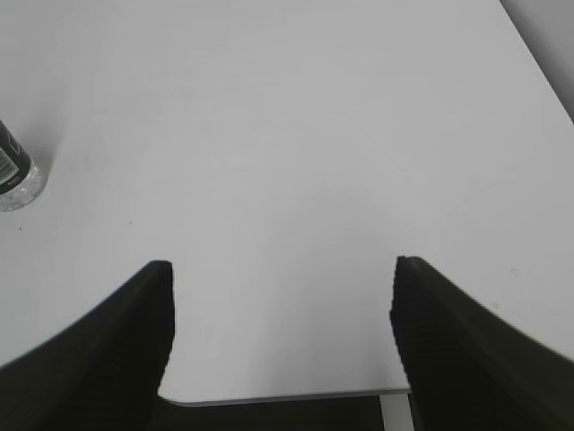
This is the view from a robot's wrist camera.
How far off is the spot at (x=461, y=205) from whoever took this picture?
Somewhere near 0.417 m.
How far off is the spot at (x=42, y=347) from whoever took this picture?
Somewhere near 0.079 m.
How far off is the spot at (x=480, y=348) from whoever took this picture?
Somewhere near 0.076 m.
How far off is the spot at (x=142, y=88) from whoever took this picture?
Somewhere near 0.522 m.
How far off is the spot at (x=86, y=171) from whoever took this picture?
Somewhere near 0.453 m.
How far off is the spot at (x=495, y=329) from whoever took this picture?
Somewhere near 0.083 m.
